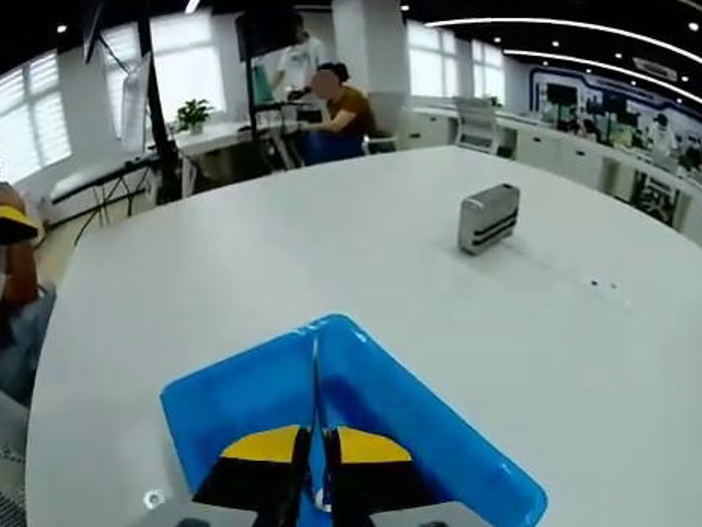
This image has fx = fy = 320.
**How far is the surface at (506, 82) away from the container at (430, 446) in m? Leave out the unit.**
7.29

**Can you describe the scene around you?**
I'm over a big white table in a bright office, with my black and yellow gripper above a blue tray. A small grey object with dark stripes stands further back on the table. Beyond it there are people, desks, chairs and windows under a dark ceiling with strip lights.

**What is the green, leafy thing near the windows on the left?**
It is a potted plant.

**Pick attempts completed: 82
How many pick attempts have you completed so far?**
I have completed 82 pick attempts.

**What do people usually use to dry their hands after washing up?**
A towel

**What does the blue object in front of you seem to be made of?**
Shiny plastic

